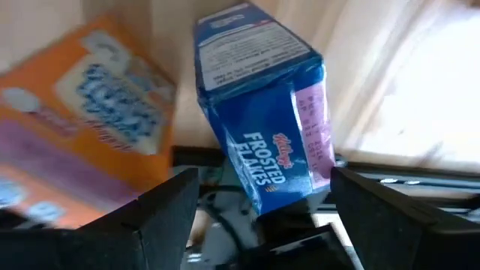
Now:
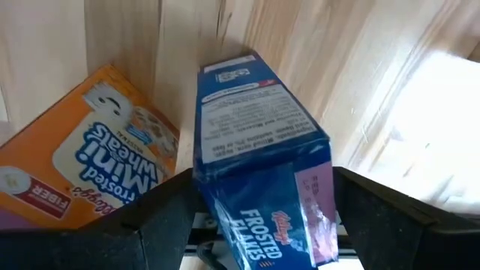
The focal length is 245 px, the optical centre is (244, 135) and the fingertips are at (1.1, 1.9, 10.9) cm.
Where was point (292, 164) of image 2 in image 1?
[289, 84]
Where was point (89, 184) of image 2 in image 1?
[93, 115]
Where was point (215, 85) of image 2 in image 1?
[211, 31]
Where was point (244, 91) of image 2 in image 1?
[239, 32]
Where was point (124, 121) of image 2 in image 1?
[122, 67]
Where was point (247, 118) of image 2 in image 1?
[244, 51]
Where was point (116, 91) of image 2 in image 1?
[113, 40]
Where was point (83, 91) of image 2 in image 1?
[79, 36]
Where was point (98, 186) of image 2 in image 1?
[102, 118]
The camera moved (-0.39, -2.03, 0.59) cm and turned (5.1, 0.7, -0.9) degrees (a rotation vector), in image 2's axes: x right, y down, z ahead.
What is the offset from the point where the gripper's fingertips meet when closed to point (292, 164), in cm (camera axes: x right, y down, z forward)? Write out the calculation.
In image 1: (289, 84)
Lens distortion: small
With the camera's turn undone = (289, 84) rotated by (-5.1, -0.7, 0.9) degrees = (286, 107)
Disparity in y = 107 - 164 = -57 px
Pixels from centre = 107 - 135 = -28 px
Depth = (focal length · move down - pixels from centre · move ahead) / disparity = (245 · (-2.03) - (-28) · 0.59) / (-57) = (-497.35 - (-16.52)) / (-57) = -480.83 / (-57) = 8.4 cm
Right of the camera = (x - centre x) · depth / focal length = (292 - 244) · 8.4 / 245 = 1.6 cm
Down from the camera = (y - centre y) · depth / focal length = (164 - 135) · 8.4 / 245 = 1.0 cm
Offset = (right, down, depth) - fingertips = (1.6, 1.0, 8.4) - (1.1, 1.9, 10.9) = (0.5, -0.9, -2.5) cm
Is that point where the fingertips would close? maybe
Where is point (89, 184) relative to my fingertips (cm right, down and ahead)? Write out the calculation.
In image 1: (93, 115)
Lens distortion: small
With the camera's turn undone = (93, 115) rotated by (-5.1, -0.7, 0.9) degrees = (90, 134)
Disparity in y = 134 - 184 = -50 px
Pixels from centre = 134 - 135 = -1 px
Depth = (focal length · move down - pixels from centre · move ahead) / disparity = (245 · (-2.03) - (-1) · 0.59) / (-50) = (-497.35 - (-0.59)) / (-50) = -496.76 / (-50) = 9.9 cm
Right of the camera = (x - centre x) · depth / focal length = (89 - 244) · 9.9 / 245 = -6.3 cm
Down from the camera = (y - centre y) · depth / focal length = (184 - 135) · 9.9 / 245 = 2.0 cm
Offset = (right, down, depth) - fingertips = (-6.3, 2.0, 9.9) - (1.1, 1.9, 10.9) = (-7.4, 0.1, -1.0) cm
Is that point where the fingertips would close? no
